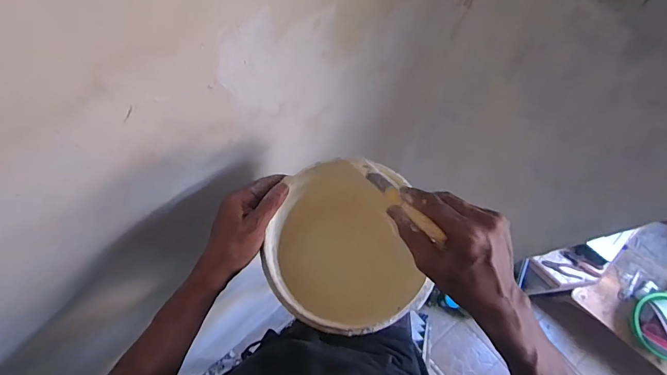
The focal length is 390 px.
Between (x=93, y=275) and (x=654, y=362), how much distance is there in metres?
2.476

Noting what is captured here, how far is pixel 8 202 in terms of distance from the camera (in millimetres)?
299

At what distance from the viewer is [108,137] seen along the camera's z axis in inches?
12.58

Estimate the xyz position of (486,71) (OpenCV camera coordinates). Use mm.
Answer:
(307, -232, 783)

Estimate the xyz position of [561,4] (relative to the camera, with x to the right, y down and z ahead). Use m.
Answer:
(0.328, -0.263, 0.564)

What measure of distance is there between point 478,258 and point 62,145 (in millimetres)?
335

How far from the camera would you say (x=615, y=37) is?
0.538m

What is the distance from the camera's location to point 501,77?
0.762 m

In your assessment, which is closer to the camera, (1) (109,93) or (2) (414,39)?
(1) (109,93)

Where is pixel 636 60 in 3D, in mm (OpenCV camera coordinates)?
(412, -173, 531)

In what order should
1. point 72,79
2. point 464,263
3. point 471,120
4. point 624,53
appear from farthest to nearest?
1. point 471,120
2. point 624,53
3. point 464,263
4. point 72,79

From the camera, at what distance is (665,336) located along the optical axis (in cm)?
179.3

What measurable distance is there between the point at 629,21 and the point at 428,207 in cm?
41.9

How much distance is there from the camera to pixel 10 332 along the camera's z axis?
0.449 m

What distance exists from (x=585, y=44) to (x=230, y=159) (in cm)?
53.8

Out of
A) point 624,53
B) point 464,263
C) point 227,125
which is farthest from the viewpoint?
point 624,53

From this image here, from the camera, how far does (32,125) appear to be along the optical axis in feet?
0.881

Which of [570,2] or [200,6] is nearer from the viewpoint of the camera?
[200,6]

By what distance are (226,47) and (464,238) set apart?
0.257 m

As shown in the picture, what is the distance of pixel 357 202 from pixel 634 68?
42.7 centimetres

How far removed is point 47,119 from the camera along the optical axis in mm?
272

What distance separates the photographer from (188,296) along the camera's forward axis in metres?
0.449

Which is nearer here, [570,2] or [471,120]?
[570,2]
